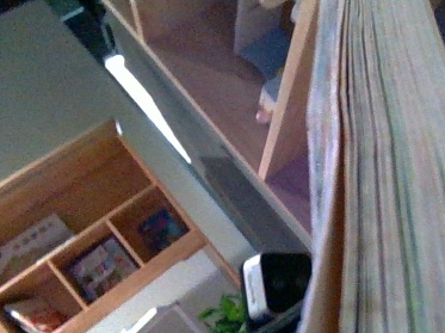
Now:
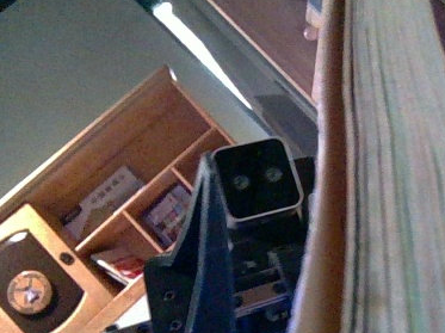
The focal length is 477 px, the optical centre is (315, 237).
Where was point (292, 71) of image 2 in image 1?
[242, 148]
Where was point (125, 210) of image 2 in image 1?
[50, 260]
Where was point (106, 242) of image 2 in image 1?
[24, 293]
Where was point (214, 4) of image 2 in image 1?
[172, 77]
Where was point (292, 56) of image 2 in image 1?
[243, 135]
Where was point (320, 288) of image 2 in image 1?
moved
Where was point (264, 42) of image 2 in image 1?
[217, 118]
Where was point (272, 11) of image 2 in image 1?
[227, 91]
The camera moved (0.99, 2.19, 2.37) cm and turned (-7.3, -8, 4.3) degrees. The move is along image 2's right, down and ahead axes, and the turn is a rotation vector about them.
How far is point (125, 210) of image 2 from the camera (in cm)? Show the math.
Same point in image 1: (50, 260)
Lens distortion: small
With the camera's turn undone = (50, 260) rotated by (7.3, 8, -4.3) degrees = (132, 216)
Shift in x = 132 - 125 = 7 px, too small to triangulate
Estimated depth ~ 165.8 cm
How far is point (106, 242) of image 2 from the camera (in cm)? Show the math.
Same point in image 1: (24, 293)
Lens distortion: small
With the camera's turn undone = (24, 293) rotated by (7.3, 8, -4.3) degrees = (113, 248)
Shift in x = 113 - 106 = 7 px, too small to triangulate
Estimated depth ~ 170.2 cm
